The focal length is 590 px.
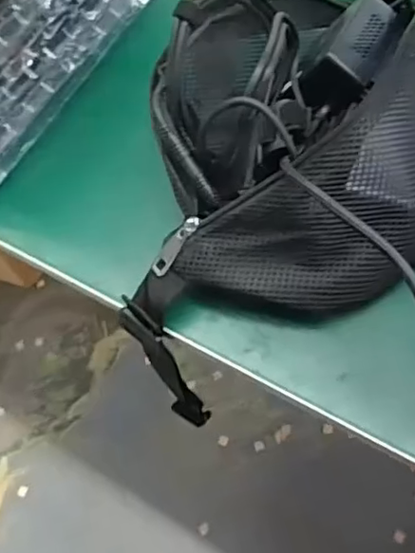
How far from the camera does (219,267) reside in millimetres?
380

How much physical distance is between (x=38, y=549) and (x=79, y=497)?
3.66 inches

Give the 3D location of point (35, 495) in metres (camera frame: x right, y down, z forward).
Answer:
(-0.284, 0.364, 1.111)

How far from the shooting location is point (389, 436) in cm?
35.1

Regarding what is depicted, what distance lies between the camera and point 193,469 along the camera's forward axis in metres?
1.078

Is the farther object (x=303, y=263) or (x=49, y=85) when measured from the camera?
(x=49, y=85)

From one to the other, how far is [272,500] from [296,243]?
78.7 cm

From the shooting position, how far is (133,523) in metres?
1.059

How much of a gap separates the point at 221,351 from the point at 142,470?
2.500ft

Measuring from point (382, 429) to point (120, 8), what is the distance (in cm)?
42.0

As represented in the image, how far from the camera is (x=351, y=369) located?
37.2 cm

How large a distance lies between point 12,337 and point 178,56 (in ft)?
3.224

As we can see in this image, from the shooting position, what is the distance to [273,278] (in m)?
0.371

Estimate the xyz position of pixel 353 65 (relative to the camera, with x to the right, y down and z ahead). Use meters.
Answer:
(0.099, -0.143, 0.378)

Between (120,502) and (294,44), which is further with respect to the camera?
(120,502)

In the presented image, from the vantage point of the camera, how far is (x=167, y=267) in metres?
0.389

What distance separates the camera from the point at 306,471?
1044 millimetres

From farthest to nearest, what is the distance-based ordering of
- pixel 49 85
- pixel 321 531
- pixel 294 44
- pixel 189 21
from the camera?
pixel 321 531, pixel 49 85, pixel 294 44, pixel 189 21

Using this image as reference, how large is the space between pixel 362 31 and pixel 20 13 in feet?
0.811

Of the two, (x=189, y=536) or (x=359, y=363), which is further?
(x=189, y=536)

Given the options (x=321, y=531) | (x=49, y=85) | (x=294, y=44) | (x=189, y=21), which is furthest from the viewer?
(x=321, y=531)

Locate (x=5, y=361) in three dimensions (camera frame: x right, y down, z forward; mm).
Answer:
(-384, 156, 1232)

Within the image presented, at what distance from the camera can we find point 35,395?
118.5 centimetres
